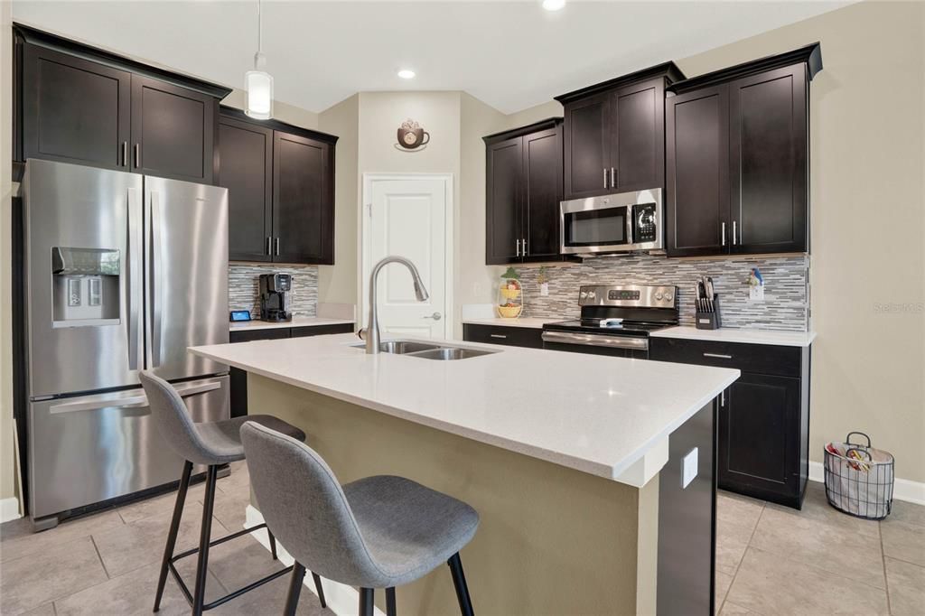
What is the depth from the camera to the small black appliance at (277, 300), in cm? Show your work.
Edge pixels: (275, 273), (275, 321)
Physical size across the line of sight ~ 39.8 cm
Size in pixels = 321 - 273 = 48 px
Focal length ~ 470 px
Distance = focal length * physical size / size in pixels = 470 * 39.8 / 48 = 389.7 cm
